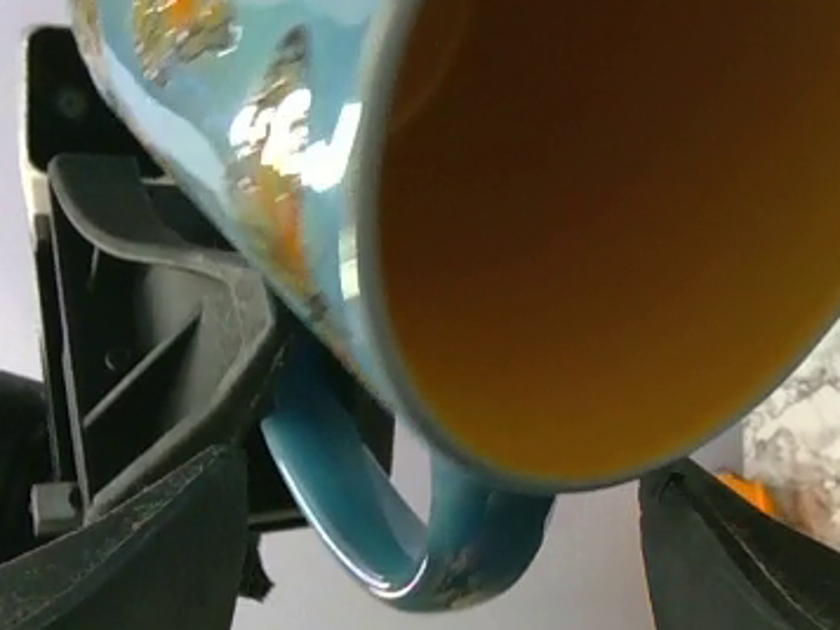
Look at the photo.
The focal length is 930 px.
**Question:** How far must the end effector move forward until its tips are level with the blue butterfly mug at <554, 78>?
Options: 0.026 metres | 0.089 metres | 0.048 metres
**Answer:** 0.048 metres

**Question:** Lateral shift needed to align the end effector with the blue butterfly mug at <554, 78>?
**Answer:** right by 0.018 metres

